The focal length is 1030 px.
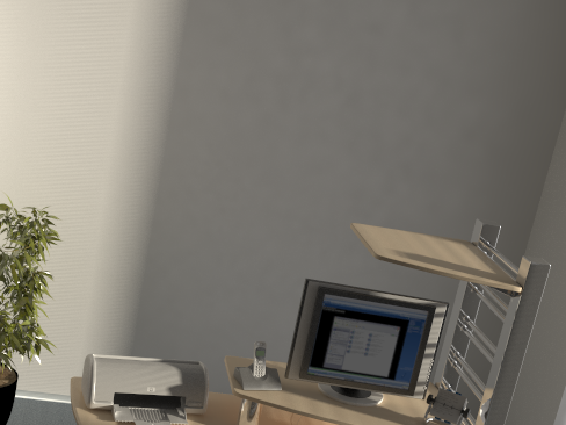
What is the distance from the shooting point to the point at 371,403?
3.66 m

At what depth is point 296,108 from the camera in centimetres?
503

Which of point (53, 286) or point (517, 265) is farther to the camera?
point (517, 265)

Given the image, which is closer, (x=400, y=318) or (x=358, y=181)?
(x=400, y=318)

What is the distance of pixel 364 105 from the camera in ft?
16.7

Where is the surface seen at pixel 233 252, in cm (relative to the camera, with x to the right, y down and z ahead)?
(-25, 20, 517)

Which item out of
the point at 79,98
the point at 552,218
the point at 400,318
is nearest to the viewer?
the point at 400,318

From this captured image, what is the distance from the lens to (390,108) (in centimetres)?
510

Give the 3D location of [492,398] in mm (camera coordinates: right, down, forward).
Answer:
(714, 634, 3471)

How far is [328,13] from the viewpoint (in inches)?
194

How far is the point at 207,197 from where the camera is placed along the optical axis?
5072mm

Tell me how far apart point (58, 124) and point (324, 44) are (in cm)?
131

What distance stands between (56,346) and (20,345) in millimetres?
710

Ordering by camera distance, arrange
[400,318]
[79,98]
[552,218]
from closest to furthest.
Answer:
[400,318] < [79,98] < [552,218]

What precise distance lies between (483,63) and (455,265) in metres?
1.90

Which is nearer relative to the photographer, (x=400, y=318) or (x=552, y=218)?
(x=400, y=318)

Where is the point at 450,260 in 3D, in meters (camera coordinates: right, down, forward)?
(0.58, 0.17, 3.54)

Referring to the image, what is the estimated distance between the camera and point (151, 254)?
510 cm

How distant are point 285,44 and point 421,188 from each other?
1.00 meters

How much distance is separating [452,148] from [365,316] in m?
1.83

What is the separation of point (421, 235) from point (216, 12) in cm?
165

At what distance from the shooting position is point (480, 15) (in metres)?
5.05

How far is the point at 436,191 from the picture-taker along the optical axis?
5247 millimetres
